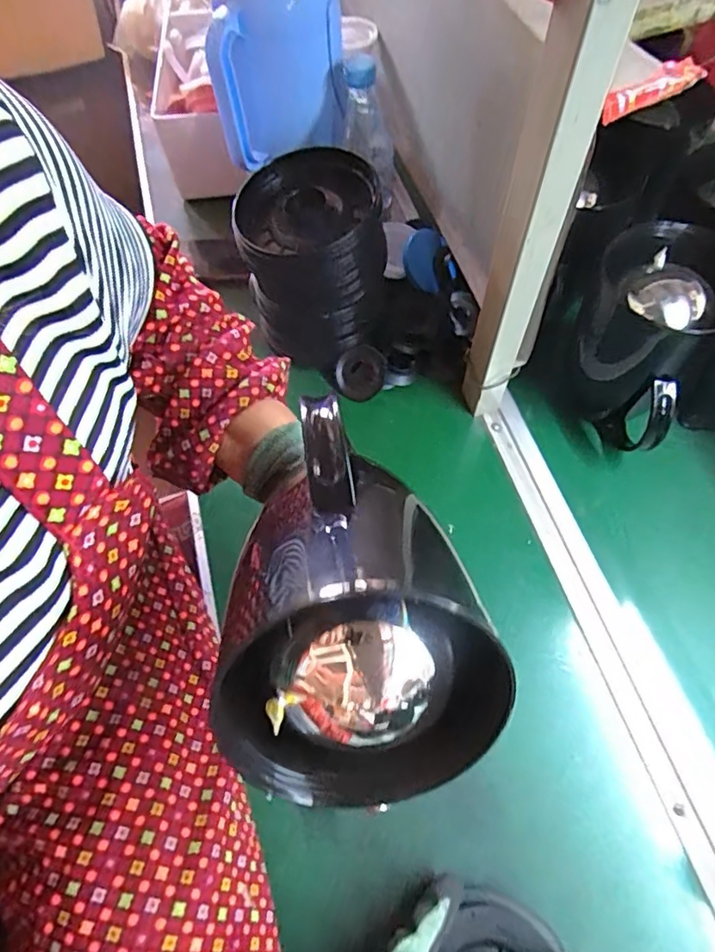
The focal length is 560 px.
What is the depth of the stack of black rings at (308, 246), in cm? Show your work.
Edges: (322, 146), (322, 374)
True size ≈ 24.2 cm
Size in the image = 374 − 146 = 228 px
Depth = focal length × true size / size in the image = 560 × 24.2 / 228 = 59.4 cm
